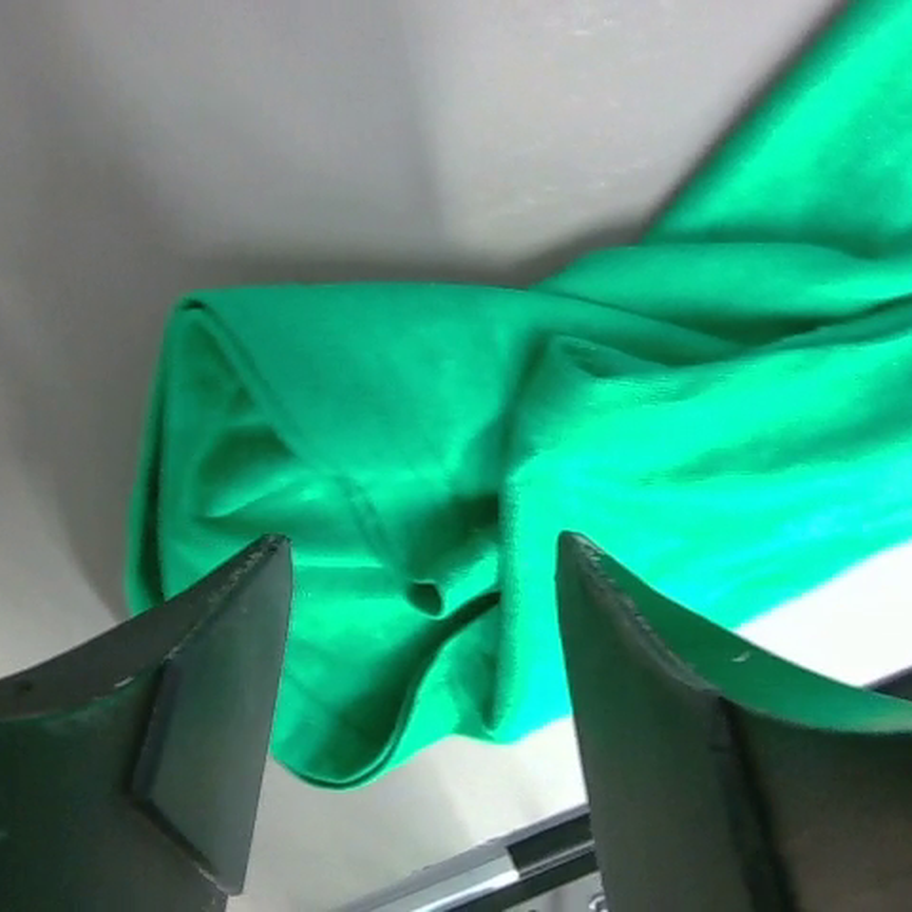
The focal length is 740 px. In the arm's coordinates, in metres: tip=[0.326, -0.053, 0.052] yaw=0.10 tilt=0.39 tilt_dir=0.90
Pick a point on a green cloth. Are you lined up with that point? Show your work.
Green cloth: pixel (759, 394)
Spot straight below the gripper: (390, 479)
Gap right in the image ≈ 0.082 m
Gap up in the image ≈ 0.016 m
Image right, in the arm's axes = (cos(yaw), sin(yaw)) = (cos(0.10), sin(0.10)) = (0.995, 0.100)
Image up, in the arm's axes = (-sin(yaw), cos(yaw)) = (-0.100, 0.995)
Move = gap right × image right + gap up × image up = 0.082 × (0.995, 0.100) + 0.016 × (-0.100, 0.995) = (0.080, 0.024) m
Target = tip + move = (0.326, -0.053) + (0.080, 0.024) = (0.406, -0.029) m
Length of the move = √(0.080² + 0.024²) = 0.084 m
Lined up (within 0.02 m)? 0.084 ≥ 0.02, so no
